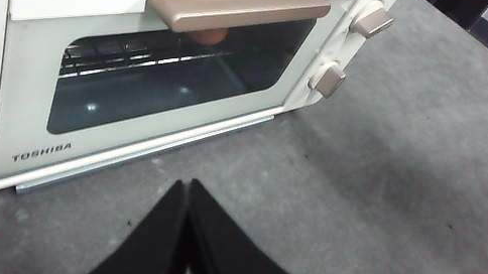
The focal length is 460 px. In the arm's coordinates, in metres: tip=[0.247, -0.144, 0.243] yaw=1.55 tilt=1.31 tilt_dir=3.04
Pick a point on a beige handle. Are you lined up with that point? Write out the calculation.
Beige handle: at (238, 7)
Where the gripper would land if lowered straight down: below the picture
Gap right in the picture ~ 0.036 m
Gap up in the picture ~ 0.163 m
Picture right, in the arm's axes = (cos(yaw), sin(yaw)) = (cos(1.55), sin(1.55)) = (0.021, 1.000)
Picture up, in the arm's axes = (-sin(yaw), cos(yaw)) = (-1.000, 0.021)
Move = gap right * picture right + gap up * picture up = 0.036 * (0.021, 1.000) + 0.163 * (-1.000, 0.021) = (-0.162, 0.039) m
Goal = tip + move = (0.247, -0.144) + (-0.162, 0.039) = (0.085, -0.105) m
Distance to move = sqrt((-0.162)**2 + 0.039**2) = 0.167 m
Lined up (within 0.02 m)? 0.167 >= 0.02, so no
